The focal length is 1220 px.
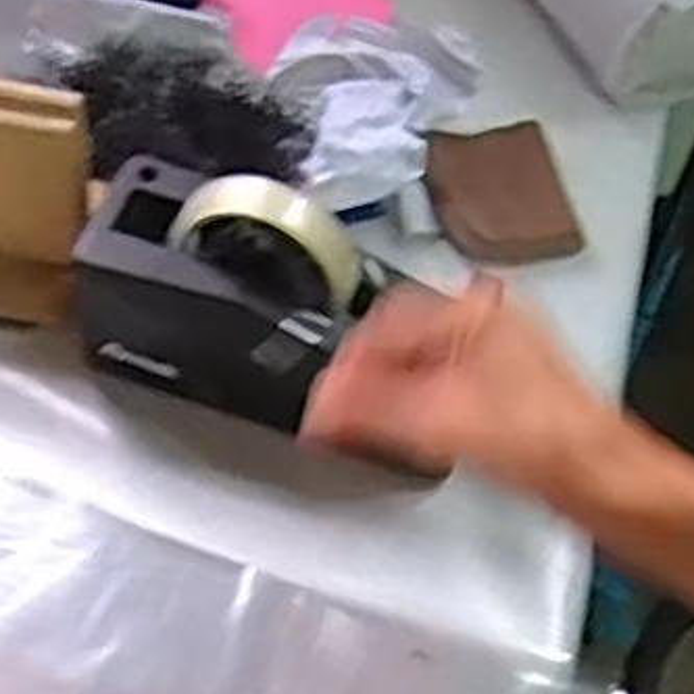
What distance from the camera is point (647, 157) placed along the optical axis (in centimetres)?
79.3

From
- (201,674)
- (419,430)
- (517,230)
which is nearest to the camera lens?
(419,430)

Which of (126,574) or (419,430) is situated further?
(126,574)

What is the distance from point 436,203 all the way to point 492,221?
38 millimetres

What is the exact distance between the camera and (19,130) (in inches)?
23.51

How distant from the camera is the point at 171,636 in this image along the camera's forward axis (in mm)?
560

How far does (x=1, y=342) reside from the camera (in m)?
0.647

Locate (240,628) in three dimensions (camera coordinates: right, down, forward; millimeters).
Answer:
(-50, 132, 565)

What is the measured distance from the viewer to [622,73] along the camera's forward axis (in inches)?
30.39

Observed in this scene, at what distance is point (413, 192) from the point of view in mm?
716

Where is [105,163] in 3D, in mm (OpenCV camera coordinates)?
(-139, -106, 700)

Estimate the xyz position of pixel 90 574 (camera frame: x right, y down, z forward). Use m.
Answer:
(-0.123, 0.109, 0.573)

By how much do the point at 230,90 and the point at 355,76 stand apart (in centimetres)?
7.8

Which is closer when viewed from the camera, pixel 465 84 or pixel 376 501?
pixel 376 501

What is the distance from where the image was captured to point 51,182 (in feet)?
2.045

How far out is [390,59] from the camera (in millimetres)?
742

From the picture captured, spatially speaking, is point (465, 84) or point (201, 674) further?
point (465, 84)

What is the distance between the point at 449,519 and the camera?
0.606m

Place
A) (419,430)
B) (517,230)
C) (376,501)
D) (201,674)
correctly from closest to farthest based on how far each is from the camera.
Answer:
(419,430), (201,674), (376,501), (517,230)

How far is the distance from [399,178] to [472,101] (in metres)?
0.093

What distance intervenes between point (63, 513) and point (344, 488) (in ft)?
0.462

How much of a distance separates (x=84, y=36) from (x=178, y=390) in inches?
10.11

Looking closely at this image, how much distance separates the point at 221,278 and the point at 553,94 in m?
0.311
